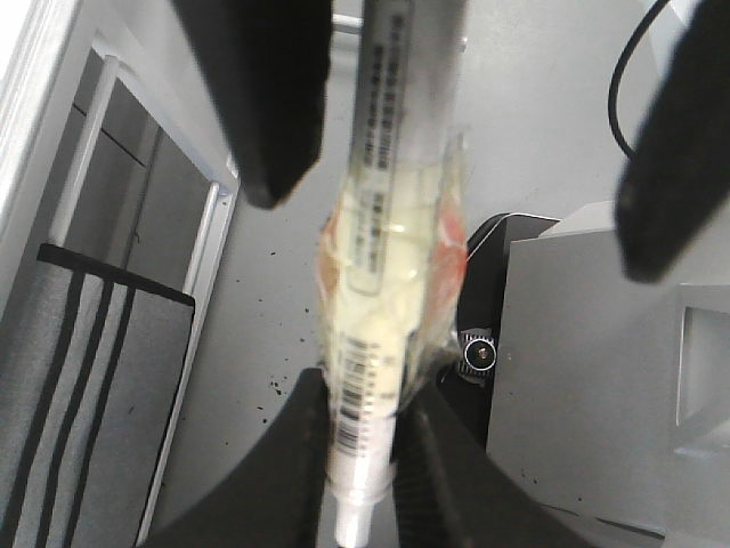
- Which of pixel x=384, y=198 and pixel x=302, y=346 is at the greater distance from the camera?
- pixel x=302, y=346
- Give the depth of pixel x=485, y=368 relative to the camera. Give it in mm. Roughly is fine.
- roughly 828 mm
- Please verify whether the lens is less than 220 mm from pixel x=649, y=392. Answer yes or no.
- no
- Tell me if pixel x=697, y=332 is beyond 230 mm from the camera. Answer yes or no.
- yes
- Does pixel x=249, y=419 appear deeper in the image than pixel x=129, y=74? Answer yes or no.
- yes
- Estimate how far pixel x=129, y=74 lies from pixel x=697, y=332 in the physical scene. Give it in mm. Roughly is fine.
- roughly 493 mm
